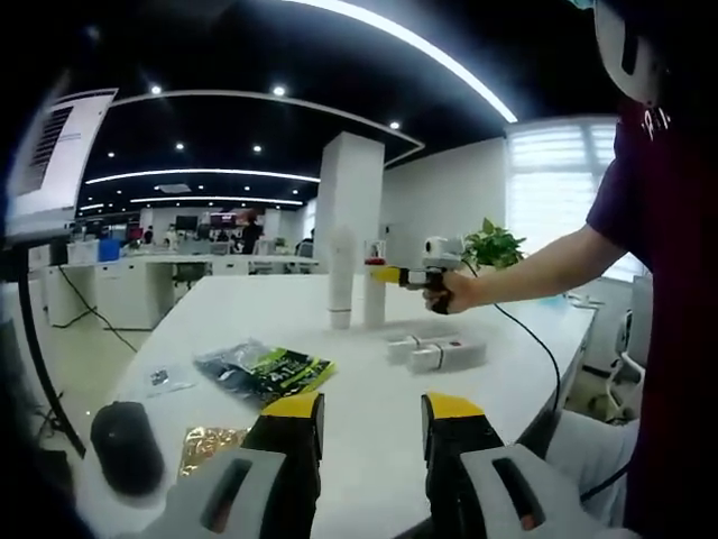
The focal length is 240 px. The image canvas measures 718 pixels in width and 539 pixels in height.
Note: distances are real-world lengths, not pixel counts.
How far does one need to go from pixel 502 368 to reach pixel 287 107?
3354 millimetres

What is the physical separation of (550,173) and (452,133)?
59.15 inches

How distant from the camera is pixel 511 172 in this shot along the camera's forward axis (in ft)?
6.940

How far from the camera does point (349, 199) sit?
2.929m

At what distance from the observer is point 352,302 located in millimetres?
647

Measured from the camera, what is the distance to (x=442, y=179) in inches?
116.86

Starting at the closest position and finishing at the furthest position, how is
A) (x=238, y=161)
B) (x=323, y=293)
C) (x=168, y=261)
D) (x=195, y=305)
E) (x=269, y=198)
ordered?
(x=195, y=305) < (x=323, y=293) < (x=168, y=261) < (x=238, y=161) < (x=269, y=198)

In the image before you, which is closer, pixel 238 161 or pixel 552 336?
pixel 552 336

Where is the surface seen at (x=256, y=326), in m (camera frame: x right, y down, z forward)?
(-0.204, 0.076, 0.393)

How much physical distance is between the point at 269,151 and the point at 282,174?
966 millimetres

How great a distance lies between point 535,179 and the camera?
1869 mm

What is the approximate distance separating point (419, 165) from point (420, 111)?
1.093 metres

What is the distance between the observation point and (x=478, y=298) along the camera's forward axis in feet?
1.342

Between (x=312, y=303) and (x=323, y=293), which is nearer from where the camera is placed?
(x=312, y=303)

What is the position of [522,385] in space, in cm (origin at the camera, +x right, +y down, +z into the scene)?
(19.3, 12.7, 23.3)

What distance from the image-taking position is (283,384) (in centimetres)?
22.3

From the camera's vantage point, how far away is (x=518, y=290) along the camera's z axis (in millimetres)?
341

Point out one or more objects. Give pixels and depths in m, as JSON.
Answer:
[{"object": "tall plain white cylinder bottle", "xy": [341, 281], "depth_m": 0.423}, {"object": "green-black foil packet", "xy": [266, 368], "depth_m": 0.248}]
